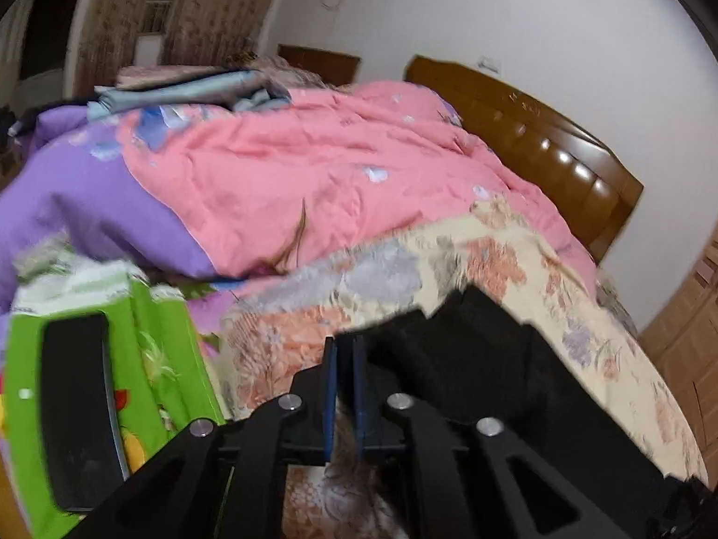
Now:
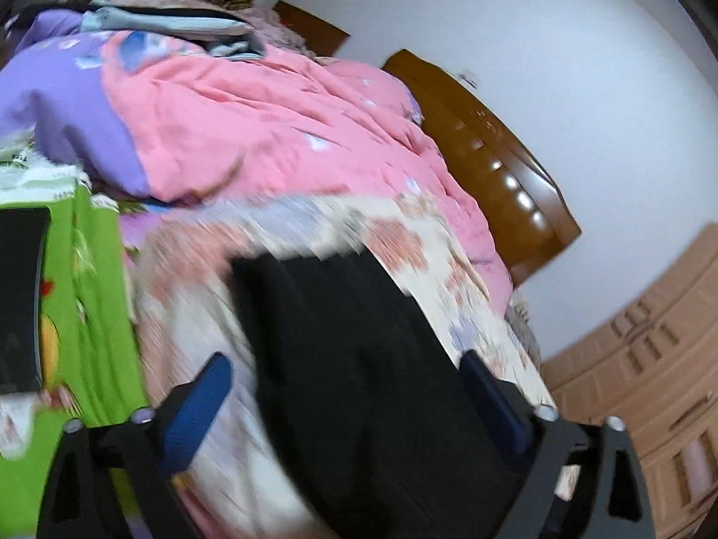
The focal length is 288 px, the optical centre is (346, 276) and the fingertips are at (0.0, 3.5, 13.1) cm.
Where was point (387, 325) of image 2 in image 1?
[529, 373]
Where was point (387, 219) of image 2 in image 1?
[476, 239]
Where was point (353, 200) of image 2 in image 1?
[439, 228]
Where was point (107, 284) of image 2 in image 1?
[190, 384]
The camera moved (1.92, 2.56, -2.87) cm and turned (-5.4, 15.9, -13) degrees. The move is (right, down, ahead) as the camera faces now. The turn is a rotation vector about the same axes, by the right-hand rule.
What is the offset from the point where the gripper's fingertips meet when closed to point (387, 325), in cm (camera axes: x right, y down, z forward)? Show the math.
Match in image 1: (529, 373)
Lens distortion: too large to triangulate
Depth by eye: about 19.0 cm
Right of the camera = (x - centre x) * depth / focal length = (387 - 346) * 19.0 / 288 = 2.7 cm
Down from the camera = (y - centre y) * depth / focal length = (325 - 276) * 19.0 / 288 = 3.2 cm
From the fingertips = (right, down, depth) - fingertips = (2.7, 3.2, 19.0) - (0.0, 3.5, 13.1) = (2.7, -0.3, 5.9) cm
Between the fingers? no
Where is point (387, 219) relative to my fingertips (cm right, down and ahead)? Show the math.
Match in image 1: (476, 239)
Lens distortion: too large to triangulate
Depth by eye: about 35.5 cm
Right of the camera: about 5.2 cm
Down from the camera: about -7.1 cm
From the fingertips = (right, down, depth) - fingertips = (5.2, -7.1, 35.5) - (0.0, 3.5, 13.1) = (5.2, -10.6, 22.4) cm
Between the fingers? no
